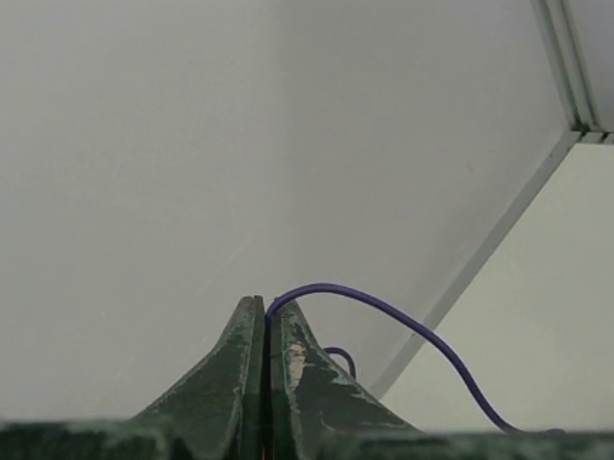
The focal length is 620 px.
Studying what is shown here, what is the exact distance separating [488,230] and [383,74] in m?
0.27

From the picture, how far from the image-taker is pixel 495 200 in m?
0.79

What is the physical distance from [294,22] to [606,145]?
459mm

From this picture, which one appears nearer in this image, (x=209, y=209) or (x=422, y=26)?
(x=209, y=209)

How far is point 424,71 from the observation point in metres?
0.67

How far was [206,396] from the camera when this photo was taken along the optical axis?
0.09 metres

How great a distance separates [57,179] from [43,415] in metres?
0.18

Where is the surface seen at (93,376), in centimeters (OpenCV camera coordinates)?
(-17.4, 11.9, 48.9)

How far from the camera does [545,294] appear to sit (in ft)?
2.18

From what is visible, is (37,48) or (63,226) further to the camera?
(63,226)

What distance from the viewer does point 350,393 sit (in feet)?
0.29

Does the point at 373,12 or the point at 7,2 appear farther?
the point at 373,12

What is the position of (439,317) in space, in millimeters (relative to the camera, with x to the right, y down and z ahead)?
(153, 101, 720)

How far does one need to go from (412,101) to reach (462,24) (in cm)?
11.4

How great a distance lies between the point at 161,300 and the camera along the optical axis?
51.9 cm

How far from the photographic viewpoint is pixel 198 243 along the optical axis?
0.53 metres

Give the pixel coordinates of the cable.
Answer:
(407,321)

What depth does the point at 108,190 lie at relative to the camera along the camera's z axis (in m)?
0.48
